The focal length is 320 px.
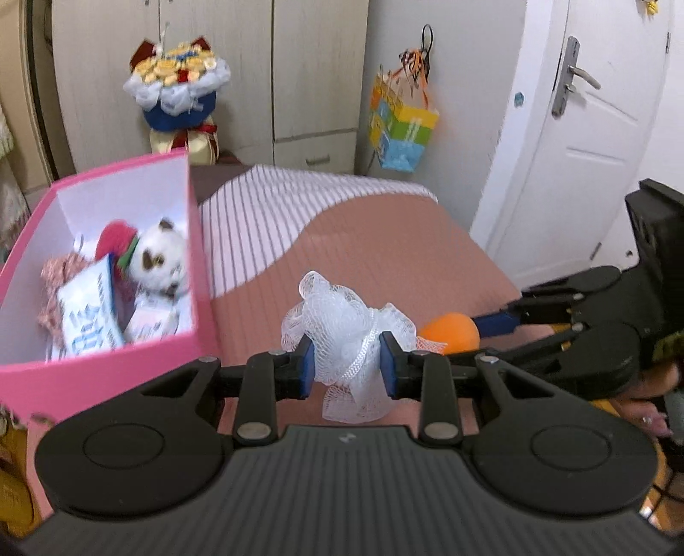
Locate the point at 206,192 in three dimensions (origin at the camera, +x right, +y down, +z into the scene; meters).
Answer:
(-0.220, -0.113, 0.464)

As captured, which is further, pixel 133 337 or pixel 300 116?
pixel 300 116

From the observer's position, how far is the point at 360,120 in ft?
3.824

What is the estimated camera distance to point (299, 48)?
857 mm

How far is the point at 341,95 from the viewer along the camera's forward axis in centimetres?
104.4

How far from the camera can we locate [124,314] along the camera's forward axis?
0.834 ft

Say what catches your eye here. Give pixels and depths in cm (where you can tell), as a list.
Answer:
- ball [449,332]: 21.2 cm
- white door [599,129]: 67.8 cm
- colourful gift bag [402,129]: 75.7 cm
- open pink box [25,372]
- white mesh bath puff [343,337]
- striped sheet [278,214]: 41.9 cm

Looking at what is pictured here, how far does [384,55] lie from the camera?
0.915 meters

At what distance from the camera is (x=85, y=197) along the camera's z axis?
0.304m

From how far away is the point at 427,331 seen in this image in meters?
0.223

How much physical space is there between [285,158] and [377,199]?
0.729 metres

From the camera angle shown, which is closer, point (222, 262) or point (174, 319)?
point (174, 319)

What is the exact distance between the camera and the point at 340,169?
49.74 inches

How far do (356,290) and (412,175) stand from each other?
0.710m

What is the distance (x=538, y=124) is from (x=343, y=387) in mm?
767

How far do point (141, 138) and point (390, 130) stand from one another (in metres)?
0.750

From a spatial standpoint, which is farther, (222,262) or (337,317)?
(222,262)

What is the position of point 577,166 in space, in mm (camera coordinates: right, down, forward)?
(707, -297, 750)
